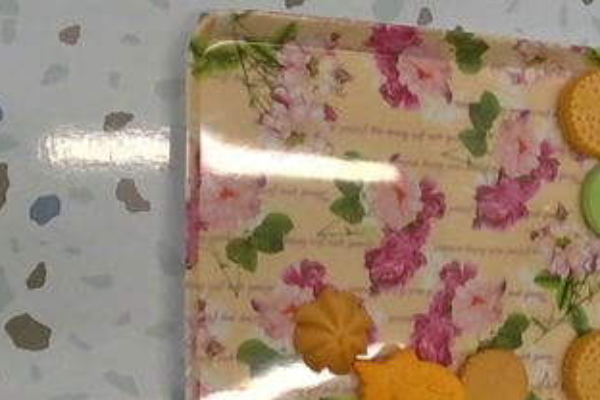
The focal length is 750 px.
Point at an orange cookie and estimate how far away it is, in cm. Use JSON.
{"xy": [597, 110], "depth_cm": 41.1}
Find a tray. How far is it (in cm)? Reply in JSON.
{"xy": [383, 162], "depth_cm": 38.7}
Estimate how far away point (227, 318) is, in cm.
36.8
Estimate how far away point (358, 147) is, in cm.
38.3
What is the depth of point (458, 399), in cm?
38.2
